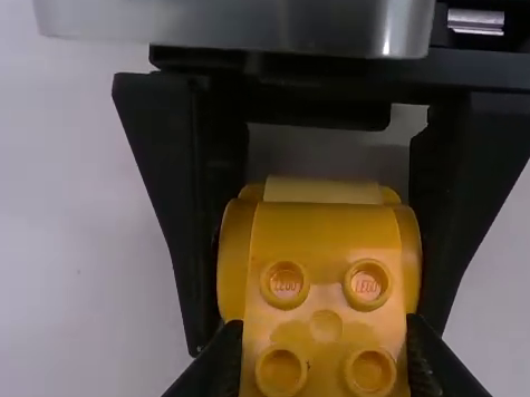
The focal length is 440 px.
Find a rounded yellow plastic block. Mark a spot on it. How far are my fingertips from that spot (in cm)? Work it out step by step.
Where the fingertips would meet: at (324, 342), depth: about 9.5 cm
Rounded yellow plastic block: at (318, 276), depth: about 8.9 cm
Ahead = object depth - fingertip depth = 8.9 - 9.5 = -0.6 cm
Right of the fingertips: about -0.1 cm
Down from the fingertips: about -1.6 cm
Total distance = sqrt(ahead^2 + right^2 + down^2) = sqrt((-0.6)^2 + (-0.1)^2 + (-1.6)^2) = 1.7 cm
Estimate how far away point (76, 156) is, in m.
0.15
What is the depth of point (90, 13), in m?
0.05
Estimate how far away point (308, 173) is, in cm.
16.0
